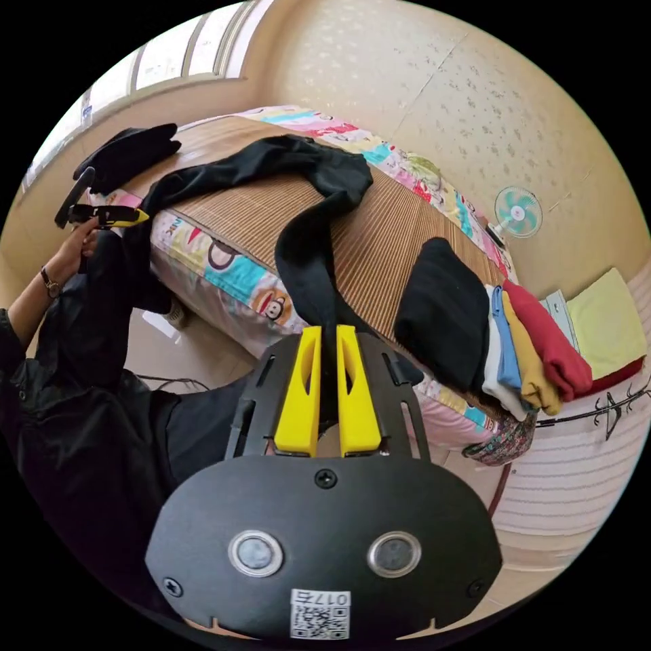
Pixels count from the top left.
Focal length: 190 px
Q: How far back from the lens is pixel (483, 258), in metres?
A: 0.765 metres
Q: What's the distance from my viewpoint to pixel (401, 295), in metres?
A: 0.442 metres
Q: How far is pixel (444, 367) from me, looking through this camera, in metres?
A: 0.365 metres
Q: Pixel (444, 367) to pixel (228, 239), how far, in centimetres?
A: 53.3 centimetres
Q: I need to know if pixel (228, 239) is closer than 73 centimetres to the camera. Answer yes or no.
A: yes
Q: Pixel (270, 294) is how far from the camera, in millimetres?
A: 348 millimetres
